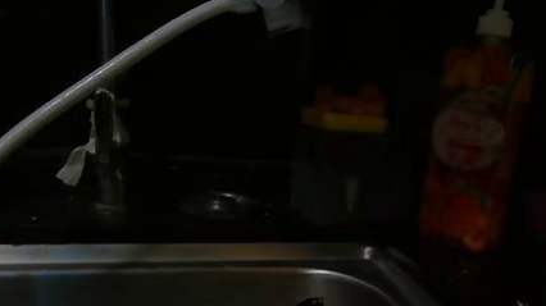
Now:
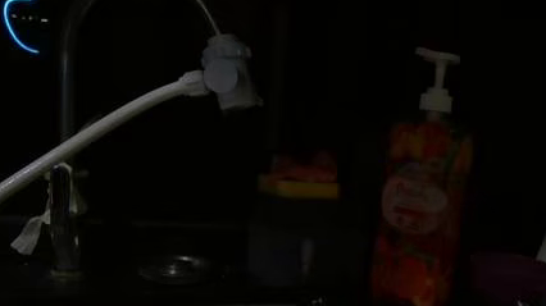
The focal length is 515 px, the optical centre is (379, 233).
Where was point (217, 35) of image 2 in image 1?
out of view
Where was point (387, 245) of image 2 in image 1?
[438, 182]
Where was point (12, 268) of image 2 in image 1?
[58, 199]
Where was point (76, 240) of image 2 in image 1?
[118, 174]
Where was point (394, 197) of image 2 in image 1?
[446, 131]
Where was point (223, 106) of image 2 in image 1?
[270, 26]
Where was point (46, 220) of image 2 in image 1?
[90, 150]
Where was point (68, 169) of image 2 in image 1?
[110, 96]
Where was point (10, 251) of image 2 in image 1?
[56, 182]
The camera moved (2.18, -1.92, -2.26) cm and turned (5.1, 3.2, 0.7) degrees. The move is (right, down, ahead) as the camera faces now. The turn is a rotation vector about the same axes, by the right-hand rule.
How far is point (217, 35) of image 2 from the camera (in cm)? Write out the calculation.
In image 1: out of view, so can't triangulate
Depth ≈ 42.5 cm
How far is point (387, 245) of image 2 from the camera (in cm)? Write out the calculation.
In image 1: (438, 182)
Lens distortion: small
Corrected for the turn = (438, 182) rotated by (-5.1, -3.2, -0.7) degrees = (408, 228)
Shift in x = 408 − 387 = 21 px
Pixels from centre = 408 − 379 = 29 px
Depth = (focal length × move right − pixels from centre × move ahead) / shift = (515 × 2.18 − 29 × (-2.26)) / 21 = (1122.7 − (-65.54)) / 21 = 1188.24 / 21 = 56.6 cm
